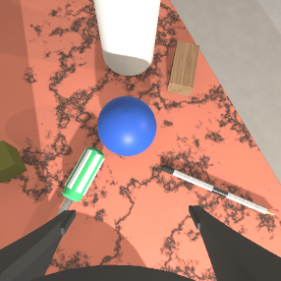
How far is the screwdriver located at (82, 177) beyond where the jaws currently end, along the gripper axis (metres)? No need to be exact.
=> Around 0.11 m forward.
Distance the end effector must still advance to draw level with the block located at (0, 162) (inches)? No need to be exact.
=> 4 in.
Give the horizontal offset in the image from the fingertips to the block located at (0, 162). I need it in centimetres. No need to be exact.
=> Roughly 14 cm to the left.
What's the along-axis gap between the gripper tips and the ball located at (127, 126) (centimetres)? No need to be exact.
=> 10 cm along the approach axis.
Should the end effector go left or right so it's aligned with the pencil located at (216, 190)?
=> Right, no doubt.
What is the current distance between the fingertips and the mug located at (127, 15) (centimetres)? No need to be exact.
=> I'd put it at 19 cm.
